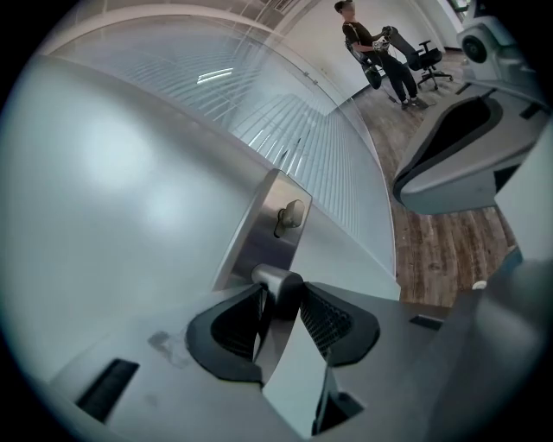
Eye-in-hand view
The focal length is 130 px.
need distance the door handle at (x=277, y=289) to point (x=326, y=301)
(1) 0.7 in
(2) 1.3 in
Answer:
(2)
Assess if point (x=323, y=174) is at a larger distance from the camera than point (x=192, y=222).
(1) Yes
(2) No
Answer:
(1)
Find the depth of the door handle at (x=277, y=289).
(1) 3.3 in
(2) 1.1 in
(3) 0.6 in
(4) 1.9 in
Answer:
(1)
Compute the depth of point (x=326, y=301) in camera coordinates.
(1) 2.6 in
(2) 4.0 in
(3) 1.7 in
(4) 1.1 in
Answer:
(1)
